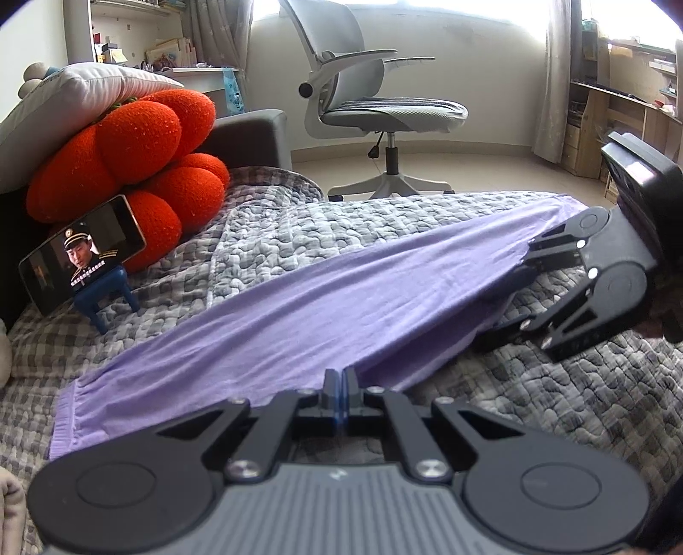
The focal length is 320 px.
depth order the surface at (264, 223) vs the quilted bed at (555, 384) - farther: the surface at (264, 223)
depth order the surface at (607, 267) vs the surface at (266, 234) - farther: the surface at (266, 234)
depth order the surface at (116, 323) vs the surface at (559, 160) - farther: the surface at (559, 160)
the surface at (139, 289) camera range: 34.1 centimeters
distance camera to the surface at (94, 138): 29.1 centimeters
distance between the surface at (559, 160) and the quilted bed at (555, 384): 240.6 centimeters
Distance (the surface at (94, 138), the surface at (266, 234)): 28.7 centimeters
